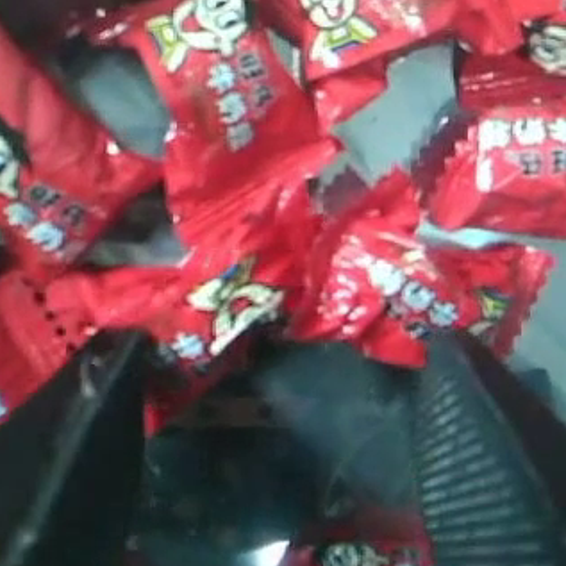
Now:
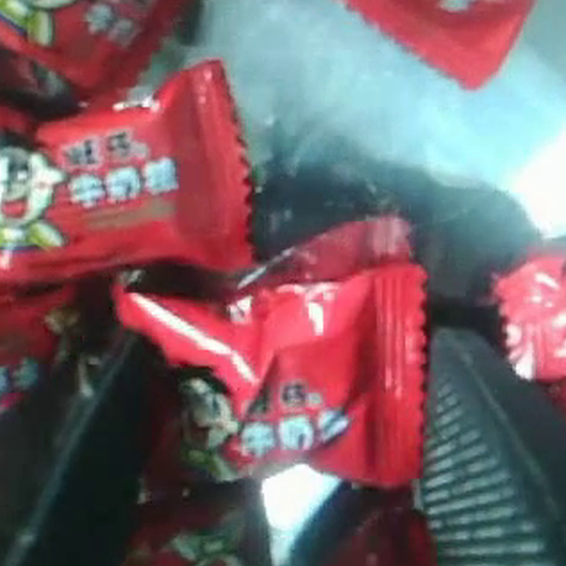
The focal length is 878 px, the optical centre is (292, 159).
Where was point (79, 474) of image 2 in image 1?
on the gripper
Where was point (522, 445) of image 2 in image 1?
on the gripper
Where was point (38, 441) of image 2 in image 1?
on the gripper
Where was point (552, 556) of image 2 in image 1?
on the gripper
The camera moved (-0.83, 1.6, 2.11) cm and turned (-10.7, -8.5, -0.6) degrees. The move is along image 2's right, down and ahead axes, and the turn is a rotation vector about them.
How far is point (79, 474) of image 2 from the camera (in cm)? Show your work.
In image 1: it moves with the camera, so can't triangulate
Depth by eye ≈ 8.5 cm
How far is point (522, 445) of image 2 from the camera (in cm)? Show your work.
In image 1: it moves with the camera, so can't triangulate
Depth by eye ≈ 8.6 cm
